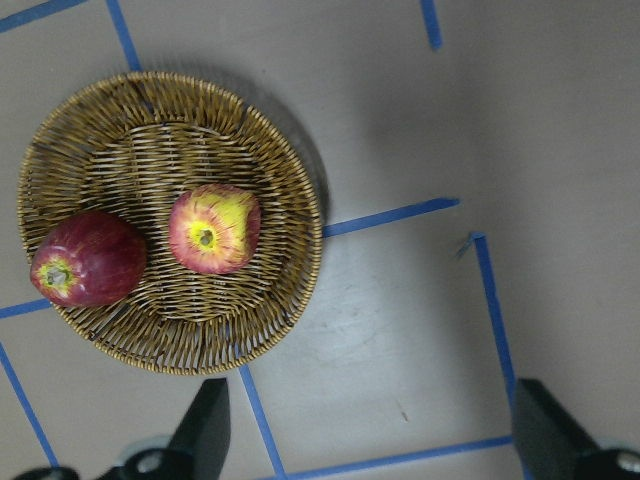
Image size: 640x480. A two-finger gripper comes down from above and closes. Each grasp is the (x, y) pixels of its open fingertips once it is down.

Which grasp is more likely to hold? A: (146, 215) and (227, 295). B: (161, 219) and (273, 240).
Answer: B

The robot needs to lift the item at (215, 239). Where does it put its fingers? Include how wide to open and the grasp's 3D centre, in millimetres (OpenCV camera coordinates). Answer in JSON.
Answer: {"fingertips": [[173, 189], [262, 265]], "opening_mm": 90, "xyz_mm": [-85, -9, 362]}

